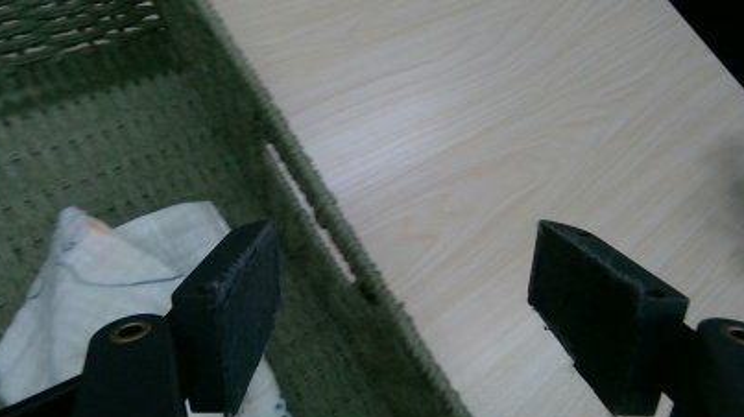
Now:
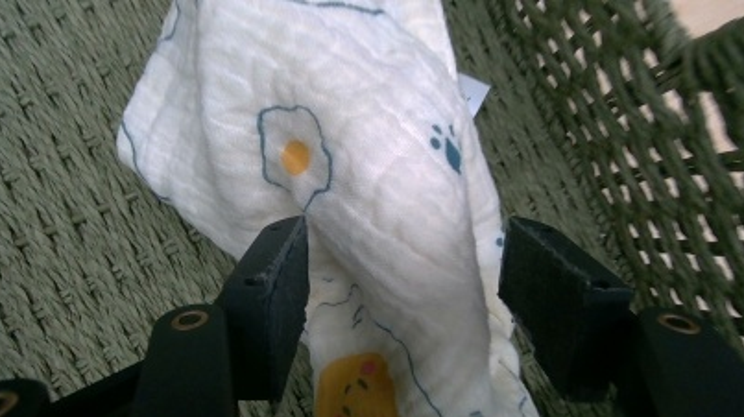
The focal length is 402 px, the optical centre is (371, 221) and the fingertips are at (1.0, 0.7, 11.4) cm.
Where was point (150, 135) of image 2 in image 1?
[13, 369]
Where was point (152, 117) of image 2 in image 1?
[16, 355]
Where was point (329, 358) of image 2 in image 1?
out of view
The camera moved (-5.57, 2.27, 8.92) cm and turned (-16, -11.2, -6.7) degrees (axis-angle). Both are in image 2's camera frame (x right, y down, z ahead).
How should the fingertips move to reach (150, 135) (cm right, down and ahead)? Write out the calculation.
Match in image 1: (13, 369)
Lens distortion: small
Corrected for the turn = (13, 369) rotated by (16, 11.2, 6.7) degrees = (140, 209)
Shift in y = 209 - 135 = 74 px
Pixels from centre = 209 - 221 = -12 px
Depth = (focal length · move down - pixels from centre · move ahead) / shift = (402 · 2.27 - (-12) · 8.92) / 74 = (912.54 - (-107.04)) / 74 = 1019.58 / 74 = 13.8 cm
Right of the camera = (x - centre x) · depth / focal length = (150 - 371) · 13.8 / 402 = -7.6 cm
Down from the camera = (y - centre y) · depth / focal length = (135 - 221) · 13.8 / 402 = -3.0 cm
From the fingertips = (right, down, depth) - fingertips = (-7.6, -3.0, 13.8) - (1.0, 0.7, 11.4) = (-8.6, -3.7, 2.4) cm
Between the fingers? no
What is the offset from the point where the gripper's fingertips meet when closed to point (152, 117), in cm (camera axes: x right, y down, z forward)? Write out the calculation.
Match in image 1: (16, 355)
Lens distortion: small
Corrected for the turn = (16, 355) rotated by (16, 11.2, 6.7) degrees = (141, 198)
Shift in y = 198 - 117 = 81 px
Pixels from centre = 198 - 221 = -23 px
Depth = (focal length · move down - pixels from centre · move ahead) / shift = (402 · 2.27 - (-23) · 8.92) / 81 = (912.54 - (-205.16)) / 81 = 1117.7 / 81 = 13.8 cm
Right of the camera = (x - centre x) · depth / focal length = (152 - 371) · 13.8 / 402 = -7.5 cm
Down from the camera = (y - centre y) · depth / focal length = (117 - 221) · 13.8 / 402 = -3.6 cm
From the fingertips = (right, down, depth) - fingertips = (-7.5, -3.6, 13.8) - (1.0, 0.7, 11.4) = (-8.5, -4.3, 2.4) cm
Between the fingers? no
